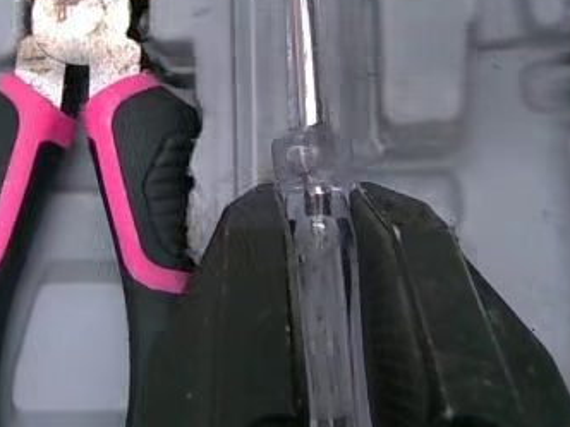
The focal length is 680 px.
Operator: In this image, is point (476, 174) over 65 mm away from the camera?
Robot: yep
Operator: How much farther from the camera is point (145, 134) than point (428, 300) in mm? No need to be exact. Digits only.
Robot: 58
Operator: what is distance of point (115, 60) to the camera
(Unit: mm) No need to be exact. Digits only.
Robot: 133
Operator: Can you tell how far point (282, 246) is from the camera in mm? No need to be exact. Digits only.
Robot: 82
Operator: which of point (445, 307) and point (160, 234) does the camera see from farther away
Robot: point (160, 234)
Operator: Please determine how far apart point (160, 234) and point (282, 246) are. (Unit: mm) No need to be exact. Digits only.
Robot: 51
